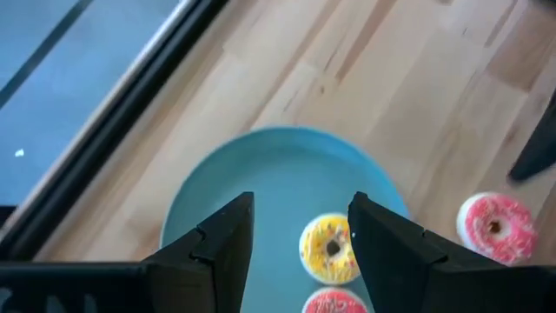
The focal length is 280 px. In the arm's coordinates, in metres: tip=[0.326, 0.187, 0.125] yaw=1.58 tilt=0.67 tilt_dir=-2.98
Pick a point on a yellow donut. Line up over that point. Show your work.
Yellow donut: pixel (330, 248)
Spot straight below the gripper: (311, 227)
Error right in the picture ≈ 0.013 m
Error up in the picture ≈ -0.014 m
Picture right, in the arm's axes = (cos(yaw), sin(yaw)) = (cos(1.58), sin(1.58)) = (-0.009, 1.000)
Picture up, in the arm's axes = (-sin(yaw), cos(yaw)) = (-1.000, -0.009)
Move = error right × picture right + error up × picture up = 0.013 × (-0.009, 1.000) + (-0.014) × (-1.000, -0.009) = (0.014, 0.013) m
Goal = tip + move = (0.326, 0.187) + (0.014, 0.013) = (0.340, 0.200) m
Distance to move = √(0.014² + 0.013²) = 0.019 m
Lined up to begin with (within 0.02 m)? 0.019 < 0.02, so yes
